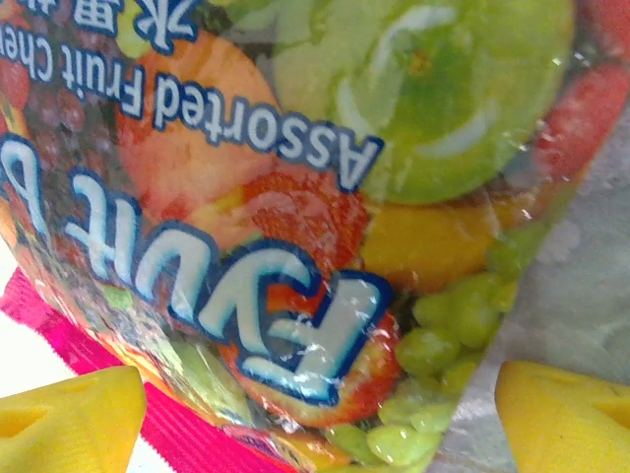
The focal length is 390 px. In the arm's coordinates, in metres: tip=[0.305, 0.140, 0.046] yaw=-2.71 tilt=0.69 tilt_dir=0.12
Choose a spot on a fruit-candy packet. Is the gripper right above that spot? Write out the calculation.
Fruit-candy packet: pixel (291, 202)
Going straight down, the gripper lands at: (320, 382)
Gap right in the picture ≈ 0.003 m
Gap up in the picture ≈ 0.046 m
Picture right, in the arm's axes = (cos(yaw), sin(yaw)) = (cos(-2.71), sin(-2.71)) = (-0.908, -0.418)
Picture up, in the arm's axes = (-sin(yaw), cos(yaw)) = (0.418, -0.908)
Move = gap right × picture right + gap up × picture up = 0.003 × (-0.908, -0.418) + 0.046 × (0.418, -0.908) = (0.017, -0.043) m
Goal = tip + move = (0.305, 0.140) + (0.017, -0.043) = (0.322, 0.097) m
Length of the move = √(0.017² + (-0.043)²) = 0.046 m
Lined up (within 0.02 m)? 0.046 ≥ 0.02, so no
